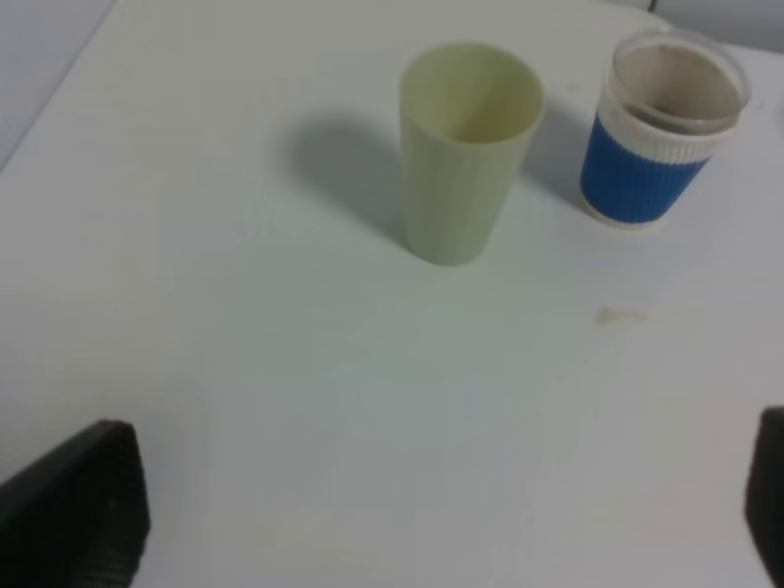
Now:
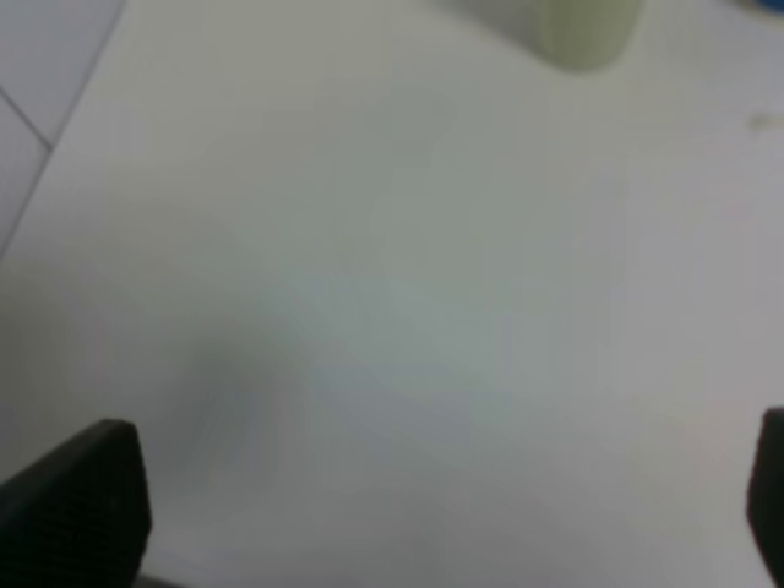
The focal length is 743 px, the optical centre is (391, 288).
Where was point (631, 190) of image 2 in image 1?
[495, 409]
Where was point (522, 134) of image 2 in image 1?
[395, 350]
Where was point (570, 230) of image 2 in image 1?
[438, 448]
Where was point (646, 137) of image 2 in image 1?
[507, 358]
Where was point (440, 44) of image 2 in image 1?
[320, 262]
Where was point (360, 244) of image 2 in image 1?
[231, 460]
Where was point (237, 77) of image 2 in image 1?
[117, 285]
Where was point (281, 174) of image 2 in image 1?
[153, 385]
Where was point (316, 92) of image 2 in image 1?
[197, 302]
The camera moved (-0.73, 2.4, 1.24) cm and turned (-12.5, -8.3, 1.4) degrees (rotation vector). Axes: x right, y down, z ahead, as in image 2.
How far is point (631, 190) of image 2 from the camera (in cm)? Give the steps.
In image 1: (495, 409)
Lens distortion: small
With the camera's turn undone = (495, 409) rotated by (12.5, 8.3, -1.4) degrees = (607, 243)
Parallax in y = 243 - 190 = 53 px
Pixels from centre = 243 - 288 = -45 px
Depth = (focal length × move down - pixels from centre × move ahead) / parallax = (743 × 2.4 - (-45) × 1.24) / 53 = (1783.2 - (-55.8)) / 53 = 1839 / 53 = 34.7 cm
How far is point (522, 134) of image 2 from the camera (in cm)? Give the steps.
In image 1: (395, 350)
Lens distortion: small
With the camera's turn undone = (395, 350) rotated by (12.5, 8.3, -1.4) degrees = (504, 185)
Parallax in y = 185 - 134 = 51 px
Pixels from centre = 185 - 288 = -103 px
Depth = (focal length × move down - pixels from centre × move ahead) / parallax = (743 × 2.4 - (-103) × 1.24) / 51 = (1783.2 - (-127.72)) / 51 = 1910.92 / 51 = 37.5 cm
